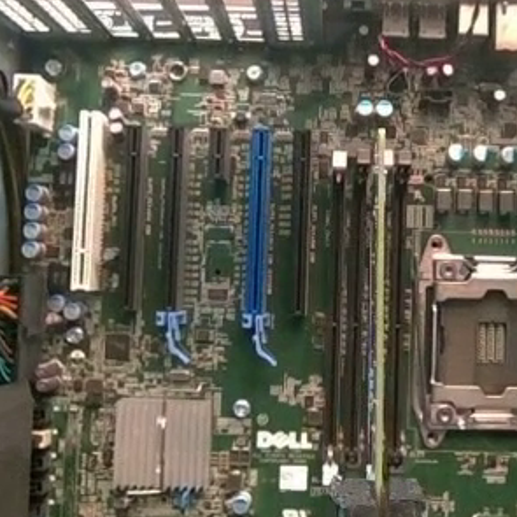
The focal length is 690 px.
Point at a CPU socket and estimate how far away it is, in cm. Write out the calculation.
Pixel: (493, 353)
Endpoints: (491, 430), (496, 256)
Size in the image = sqrt((496 - 491)^2 + (430 - 256)^2) = 174 px
True size: about 8.4 cm
Depth = focal length * true size / size in the image = 690 * 8.4 / 174 = 33.3 cm
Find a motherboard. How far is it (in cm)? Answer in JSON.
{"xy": [337, 269], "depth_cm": 33.8}
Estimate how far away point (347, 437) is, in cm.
33.2
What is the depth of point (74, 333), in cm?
33.3
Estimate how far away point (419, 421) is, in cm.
33.5
